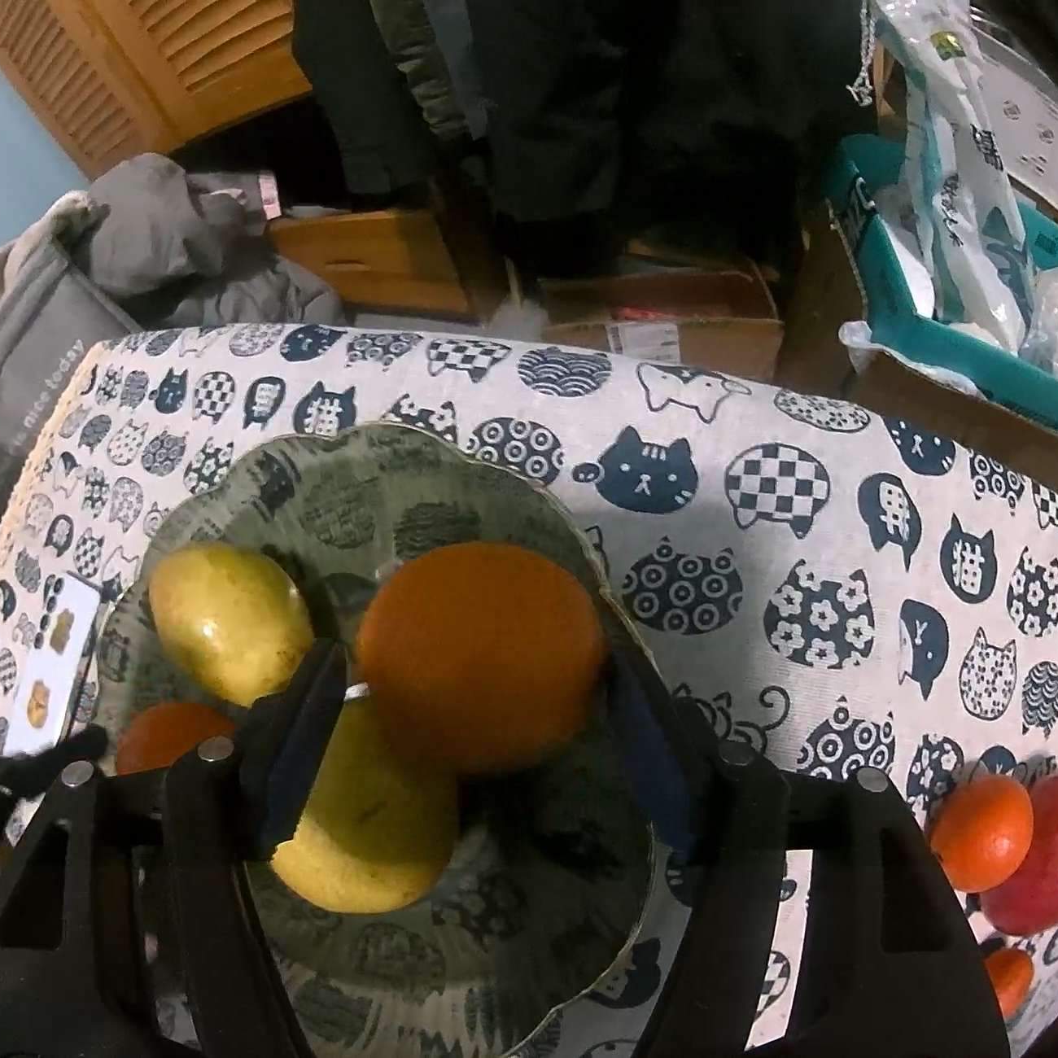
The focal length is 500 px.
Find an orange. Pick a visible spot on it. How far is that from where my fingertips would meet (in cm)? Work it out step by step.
Where the fingertips would meet: pixel (477, 665), depth ~ 12.9 cm
Orange: pixel (483, 656), depth ~ 10.0 cm
Ahead = object depth - fingertip depth = 10.0 - 12.9 = -2.9 cm
Right of the fingertips ~ 0.1 cm
Down from the fingertips ~ -1.0 cm
Distance = sqrt(ahead**2 + right**2 + down**2) = sqrt((-2.9)**2 + 0.1**2 + (-1.0)**2) = 3.1 cm
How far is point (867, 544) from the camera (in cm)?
13.6
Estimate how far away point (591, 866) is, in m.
0.136
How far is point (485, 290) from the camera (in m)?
0.695
